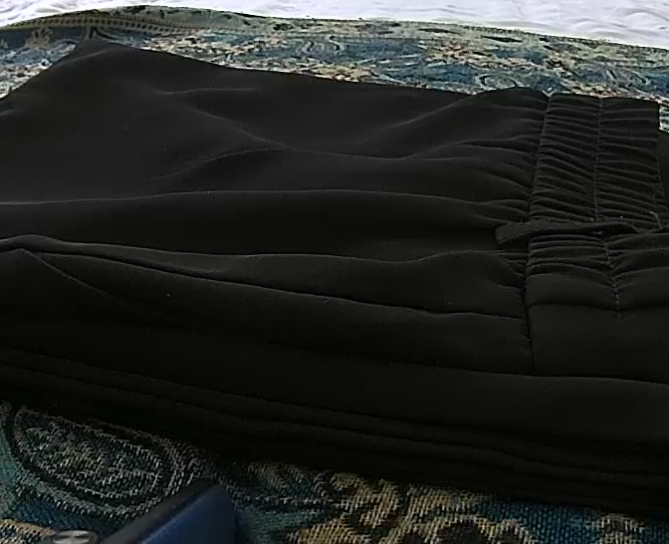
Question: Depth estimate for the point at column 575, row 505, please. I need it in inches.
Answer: 5.7

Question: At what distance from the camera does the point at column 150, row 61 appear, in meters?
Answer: 0.357

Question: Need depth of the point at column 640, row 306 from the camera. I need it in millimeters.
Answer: 162

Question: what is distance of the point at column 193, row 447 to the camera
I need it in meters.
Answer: 0.168

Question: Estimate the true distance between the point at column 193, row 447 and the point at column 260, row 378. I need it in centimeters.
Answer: 2.5

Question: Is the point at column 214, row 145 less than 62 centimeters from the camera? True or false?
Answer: true

